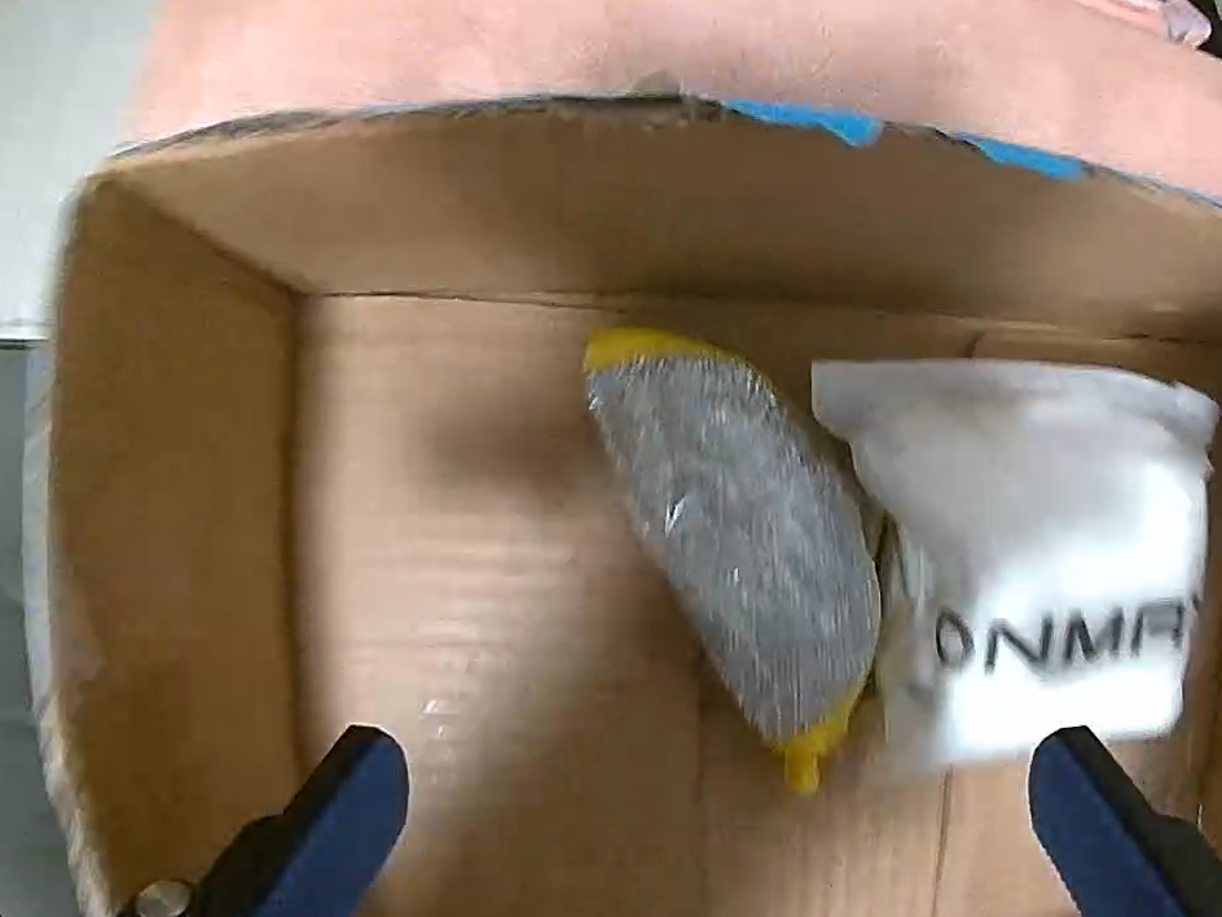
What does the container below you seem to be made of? It seems to be made of brown cardboard.
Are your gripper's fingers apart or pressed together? They are spread well apart.
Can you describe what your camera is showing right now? I'm looking down into a box with two items lying on its right side: a rounded grey and yellow object with a shiny surface, and a white packet with dark lettering. The left part of the floor is empty. My two gripper fingers show at the bottom of the view.
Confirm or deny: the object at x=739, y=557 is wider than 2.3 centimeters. yes
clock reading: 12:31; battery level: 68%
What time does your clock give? It reads 12:31.
